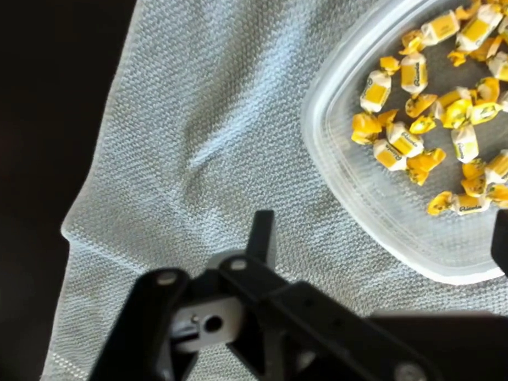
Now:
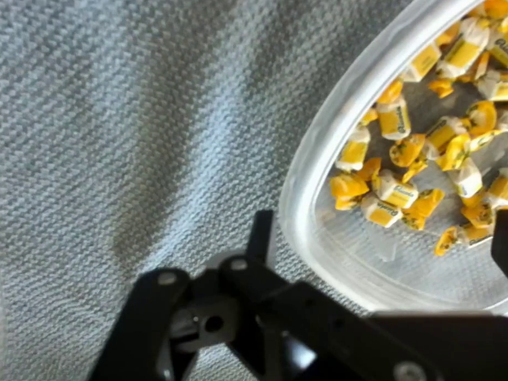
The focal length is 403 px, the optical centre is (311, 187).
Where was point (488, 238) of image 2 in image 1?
[477, 211]
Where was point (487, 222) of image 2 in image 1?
[479, 192]
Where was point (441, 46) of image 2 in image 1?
[459, 20]
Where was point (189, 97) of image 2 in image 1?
[268, 21]
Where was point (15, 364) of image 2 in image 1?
[92, 203]
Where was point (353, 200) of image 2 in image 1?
[368, 138]
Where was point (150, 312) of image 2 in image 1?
on the gripper
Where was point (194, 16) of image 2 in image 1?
out of view
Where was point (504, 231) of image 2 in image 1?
on the gripper
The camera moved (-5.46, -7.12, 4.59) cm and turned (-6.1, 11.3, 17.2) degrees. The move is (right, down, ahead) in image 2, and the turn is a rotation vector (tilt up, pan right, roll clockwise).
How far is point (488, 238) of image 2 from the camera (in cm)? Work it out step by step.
Match in image 1: (477, 211)
Lens distortion: small
Corrected for the turn = (477, 211) rotated by (6.1, -11.3, -17.2) degrees = (385, 132)
Shift in y = 132 − 238 = -106 px
Pixels from centre = 132 − 187 = -55 px
Depth = (focal length × move down − pixels from centre × move ahead) / shift = (403 × (-7.12) − (-55) × 4.59) / (-106) = (-2869.36 − (-252.45)) / (-106) = -2616.91 / (-106) = 24.7 cm
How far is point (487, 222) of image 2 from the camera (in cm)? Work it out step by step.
Match in image 1: (479, 192)
Lens distortion: small
Corrected for the turn = (479, 192) rotated by (6.1, -11.3, -17.2) degrees = (382, 114)
Shift in y = 114 − 222 = -108 px
Pixels from centre = 114 − 187 = -73 px
Depth = (focal length × move down − pixels from centre × move ahead) / shift = (403 × (-7.12) − (-73) × 4.59) / (-108) = (-2869.36 − (-335.07)) / (-108) = -2534.29 / (-108) = 23.5 cm
